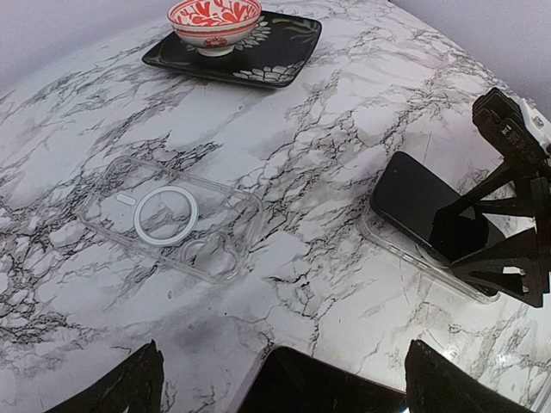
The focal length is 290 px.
i need the depth for the black plate seen at (270, 58)
Use a full sentence.

The black plate seen at (270, 58) is at a depth of 33.1 cm.

The gripper tips — how far from the red-patterned bowl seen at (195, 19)? Reply in plain English.

Straight-line range from the fingertips to the red-patterned bowl: 40.4 cm.

what correction lines the end effector up with the black plate seen at (270, 58)? horizontal and vertical
Use a full sentence.

Pointing the fingers straight at the black plate seen at (270, 58) calls for a shift of 1.5 cm to the left and 12.6 cm up.

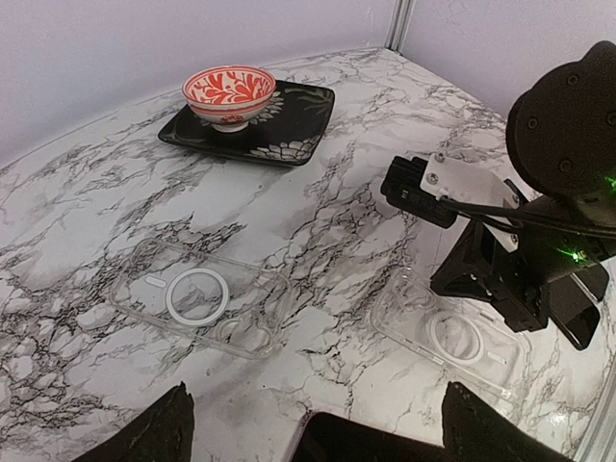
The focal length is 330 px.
i need the depth for the red-patterned bowl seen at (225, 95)
Tell me briefly.

The red-patterned bowl is at a depth of 40.3 cm.

The gripper tips — how far from the black plate seen at (283, 135)? Reply in plain English.

Straight-line range from the fingertips to the black plate seen at (283, 135): 35.3 cm.

what correction lines the end effector up with the red-patterned bowl? horizontal and vertical
Use a full sentence.

Pointing the fingers straight at the red-patterned bowl calls for a shift of 12.2 cm to the left and 9.4 cm up.

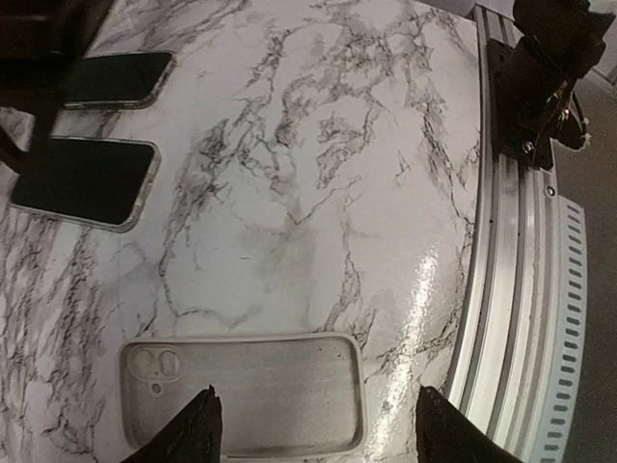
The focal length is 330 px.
i need the depth for the phone seen at (84, 180)
Use a full sentence.

The phone seen at (84, 180) is at a depth of 21.2 cm.

what correction lines the end effector up with the phone seen at (84, 180)? horizontal and vertical
Use a full sentence.

Pointing the fingers straight at the phone seen at (84, 180) calls for a shift of 18.4 cm to the left and 4.0 cm up.

